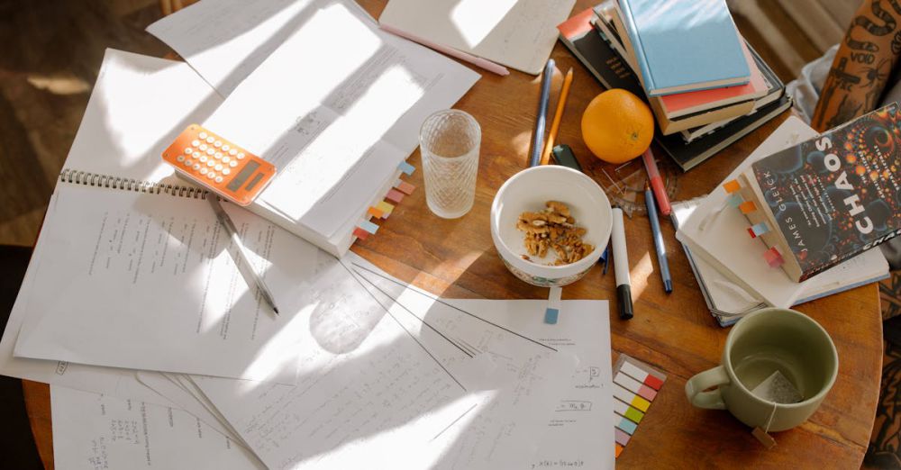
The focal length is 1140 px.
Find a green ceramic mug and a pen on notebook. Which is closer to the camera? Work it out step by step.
Green ceramic mug: at (762, 361), depth ≈ 102.1 cm
Pen on notebook: at (450, 51), depth ≈ 120.5 cm
Comparison: 102.1 < 120.5
Closer: green ceramic mug
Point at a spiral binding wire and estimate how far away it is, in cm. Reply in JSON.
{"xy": [130, 185], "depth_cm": 112.4}
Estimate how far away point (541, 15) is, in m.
1.244
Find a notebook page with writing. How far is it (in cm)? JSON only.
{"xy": [163, 288], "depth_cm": 106.9}
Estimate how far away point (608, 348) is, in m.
1.041
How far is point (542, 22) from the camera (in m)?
1.237
